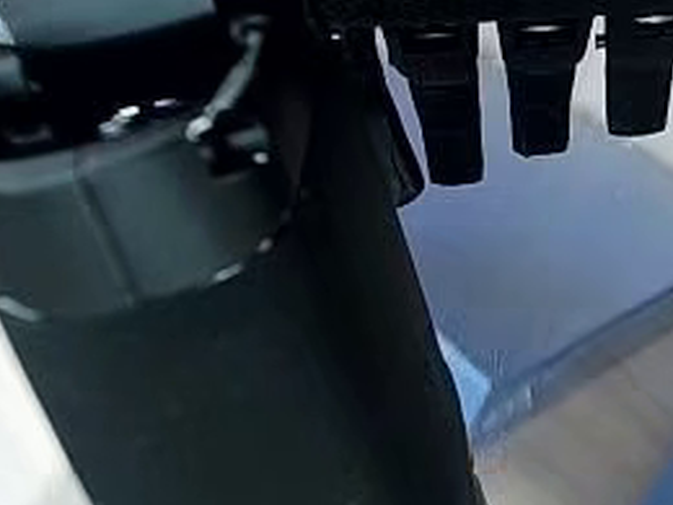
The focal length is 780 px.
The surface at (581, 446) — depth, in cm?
approximately 23.8 centimetres
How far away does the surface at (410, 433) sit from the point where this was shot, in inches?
approximately 2.6 inches
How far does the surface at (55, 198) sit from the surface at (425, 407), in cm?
approximately 3.4 centimetres
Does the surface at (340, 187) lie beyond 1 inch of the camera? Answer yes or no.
yes
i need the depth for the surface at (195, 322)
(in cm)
approximately 5.8 centimetres
